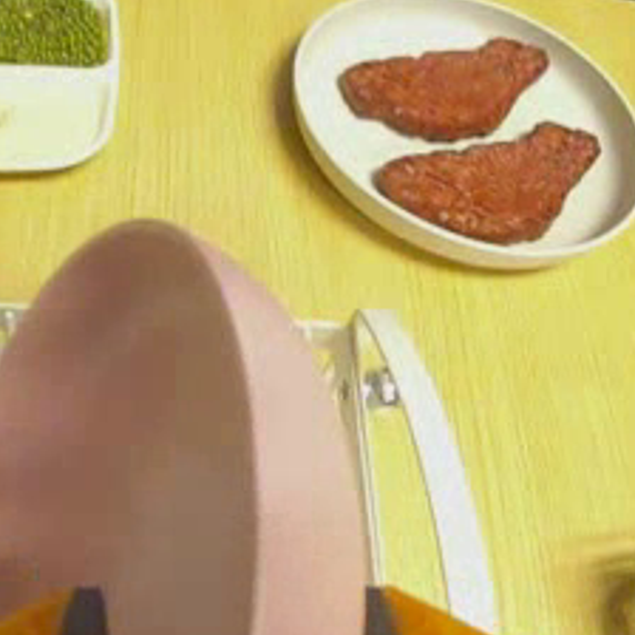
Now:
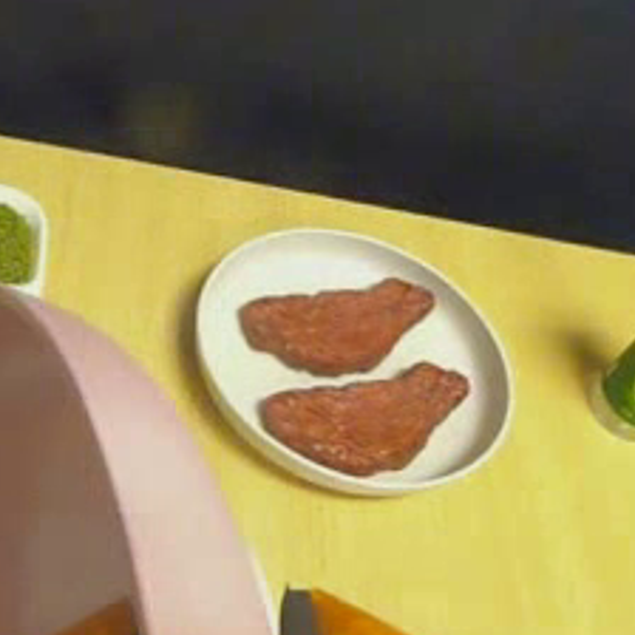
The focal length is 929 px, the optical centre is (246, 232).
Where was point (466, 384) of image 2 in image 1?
[596, 143]
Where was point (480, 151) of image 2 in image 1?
out of view
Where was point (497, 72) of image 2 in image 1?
out of view
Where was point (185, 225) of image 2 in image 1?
out of view
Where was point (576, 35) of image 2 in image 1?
out of view
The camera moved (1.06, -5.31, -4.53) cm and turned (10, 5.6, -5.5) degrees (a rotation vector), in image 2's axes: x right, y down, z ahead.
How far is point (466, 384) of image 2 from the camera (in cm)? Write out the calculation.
In image 1: (596, 143)
Lens distortion: too large to triangulate
Depth by eye ≈ 53.2 cm
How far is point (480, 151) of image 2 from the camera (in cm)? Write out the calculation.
In image 1: out of view, so can't triangulate
Depth by eye ≈ 78.9 cm
